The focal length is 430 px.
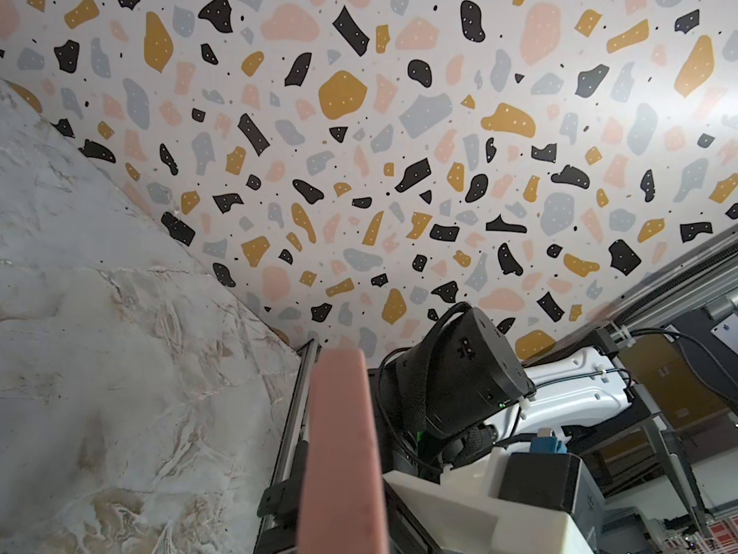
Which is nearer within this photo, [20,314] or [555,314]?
[20,314]

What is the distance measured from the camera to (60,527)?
30.5cm

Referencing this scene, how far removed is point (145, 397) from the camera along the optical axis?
1.410ft

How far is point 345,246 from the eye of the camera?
702 mm

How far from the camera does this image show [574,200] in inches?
26.70

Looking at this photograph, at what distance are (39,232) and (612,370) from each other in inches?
24.17

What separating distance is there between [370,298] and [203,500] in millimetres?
407

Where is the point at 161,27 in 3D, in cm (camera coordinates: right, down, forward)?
(-27.5, -30.3, 57.4)

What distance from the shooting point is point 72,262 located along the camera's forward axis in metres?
0.455

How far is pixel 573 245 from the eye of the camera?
70.4 cm

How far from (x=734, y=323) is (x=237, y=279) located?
78.3 centimetres

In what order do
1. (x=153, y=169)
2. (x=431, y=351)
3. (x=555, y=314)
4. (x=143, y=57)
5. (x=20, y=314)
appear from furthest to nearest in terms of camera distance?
(x=555, y=314), (x=153, y=169), (x=143, y=57), (x=20, y=314), (x=431, y=351)

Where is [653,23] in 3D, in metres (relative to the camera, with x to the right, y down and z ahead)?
(0.354, -0.293, 0.595)

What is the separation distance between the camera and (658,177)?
0.665 metres

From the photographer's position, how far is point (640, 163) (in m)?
0.658

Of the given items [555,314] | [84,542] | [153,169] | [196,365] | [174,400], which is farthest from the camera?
[555,314]

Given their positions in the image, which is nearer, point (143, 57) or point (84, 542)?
point (84, 542)

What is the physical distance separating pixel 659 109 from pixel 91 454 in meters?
0.782

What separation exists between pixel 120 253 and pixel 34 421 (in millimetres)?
233

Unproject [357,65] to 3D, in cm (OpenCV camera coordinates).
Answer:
(-1.8, -26.1, 60.2)

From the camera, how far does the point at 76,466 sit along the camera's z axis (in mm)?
340

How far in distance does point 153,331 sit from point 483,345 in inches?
15.95

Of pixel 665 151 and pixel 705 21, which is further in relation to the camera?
pixel 665 151
